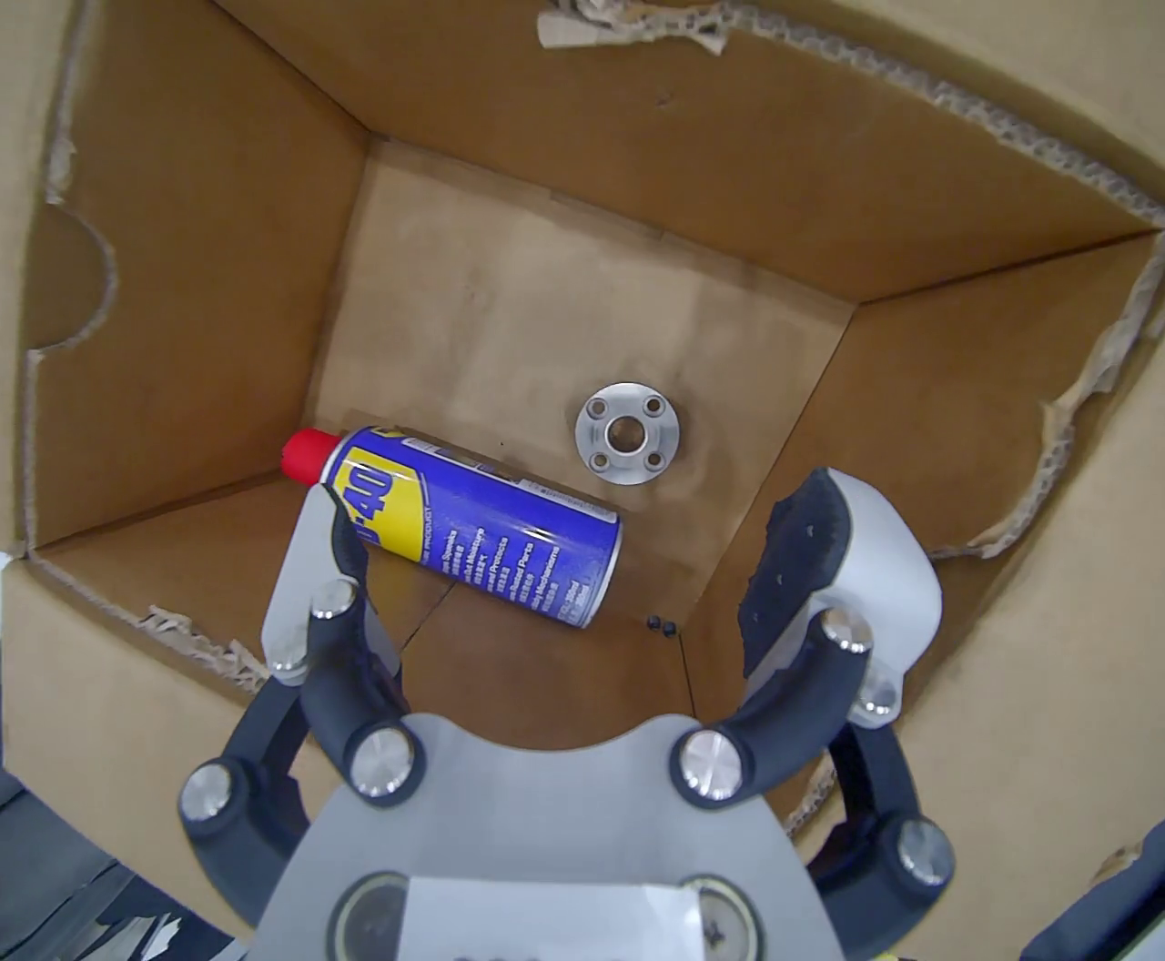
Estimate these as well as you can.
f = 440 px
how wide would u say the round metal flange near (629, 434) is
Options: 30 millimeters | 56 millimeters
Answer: 56 millimeters
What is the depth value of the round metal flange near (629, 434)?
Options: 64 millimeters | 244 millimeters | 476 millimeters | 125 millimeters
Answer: 244 millimeters
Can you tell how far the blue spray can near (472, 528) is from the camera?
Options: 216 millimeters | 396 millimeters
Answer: 216 millimeters
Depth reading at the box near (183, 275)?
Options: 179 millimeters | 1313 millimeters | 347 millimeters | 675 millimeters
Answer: 179 millimeters
